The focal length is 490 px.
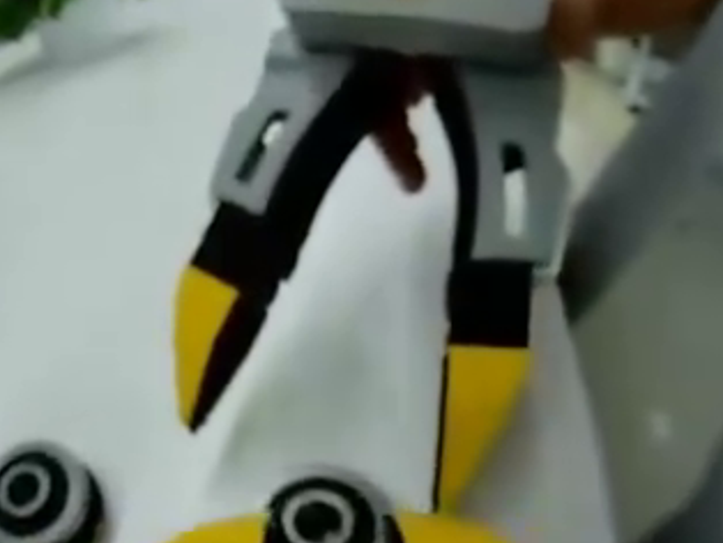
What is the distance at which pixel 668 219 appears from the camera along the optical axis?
21.4 centimetres

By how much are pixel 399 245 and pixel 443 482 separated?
0.150 metres

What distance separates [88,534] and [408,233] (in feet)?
0.683

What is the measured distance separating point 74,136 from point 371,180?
0.276 m

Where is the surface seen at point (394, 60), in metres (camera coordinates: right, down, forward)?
(0.012, -0.068, 0.149)

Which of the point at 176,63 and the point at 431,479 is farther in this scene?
the point at 176,63

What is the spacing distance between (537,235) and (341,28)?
0.079 meters

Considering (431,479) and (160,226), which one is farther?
(160,226)

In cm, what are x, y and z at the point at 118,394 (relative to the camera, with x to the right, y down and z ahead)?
(-9.4, 4.8, 17.0)

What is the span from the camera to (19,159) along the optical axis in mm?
342

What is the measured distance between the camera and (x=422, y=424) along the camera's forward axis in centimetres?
17.0

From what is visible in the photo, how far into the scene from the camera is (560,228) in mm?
125

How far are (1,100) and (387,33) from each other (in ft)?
2.125

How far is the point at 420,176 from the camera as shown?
198 mm

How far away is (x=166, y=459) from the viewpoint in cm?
15.2

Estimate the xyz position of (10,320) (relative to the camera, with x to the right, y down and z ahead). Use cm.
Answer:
(-17.2, 2.3, 19.6)

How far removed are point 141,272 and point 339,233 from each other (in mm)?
106

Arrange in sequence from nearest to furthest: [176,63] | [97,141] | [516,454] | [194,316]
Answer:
[194,316], [516,454], [97,141], [176,63]

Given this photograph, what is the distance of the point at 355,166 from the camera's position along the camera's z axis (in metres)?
0.323

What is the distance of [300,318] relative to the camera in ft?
0.688

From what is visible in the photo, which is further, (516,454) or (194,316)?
(516,454)

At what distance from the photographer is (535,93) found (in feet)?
0.425

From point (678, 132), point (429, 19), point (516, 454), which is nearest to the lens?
point (429, 19)
